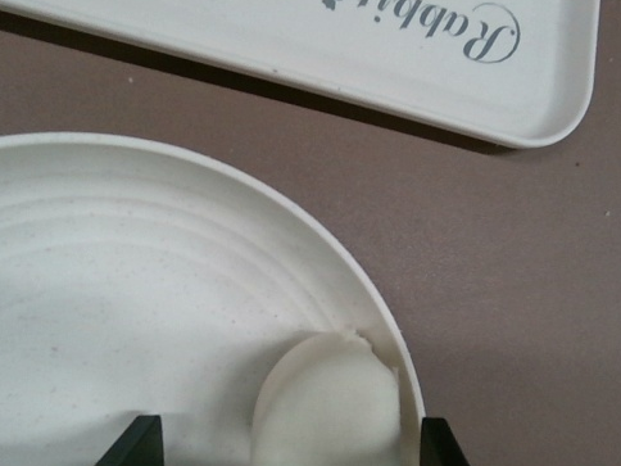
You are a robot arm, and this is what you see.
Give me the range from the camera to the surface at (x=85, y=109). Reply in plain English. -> Its depth is about 160 mm.
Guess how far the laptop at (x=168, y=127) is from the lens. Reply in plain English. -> I don't see the laptop anywhere in the frame.
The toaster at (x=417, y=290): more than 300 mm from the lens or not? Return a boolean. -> I don't see a toaster.
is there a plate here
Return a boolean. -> true
